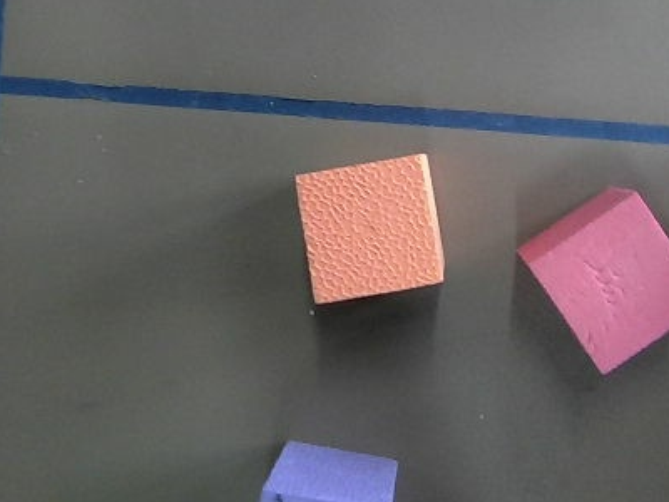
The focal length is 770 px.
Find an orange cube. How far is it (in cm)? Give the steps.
Pixel: (368, 215)
Opposite edges: (304, 239), (436, 218)
Span in the image = √((436 - 304)² + (239 - 218)²) = 134 px
True span ≈ 6.1 cm
Depth = focal length × true span / span in the image = 770 × 6.1 / 134 = 35.1 cm
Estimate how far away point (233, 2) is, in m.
0.41
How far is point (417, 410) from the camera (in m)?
0.41
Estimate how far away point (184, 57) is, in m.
0.42
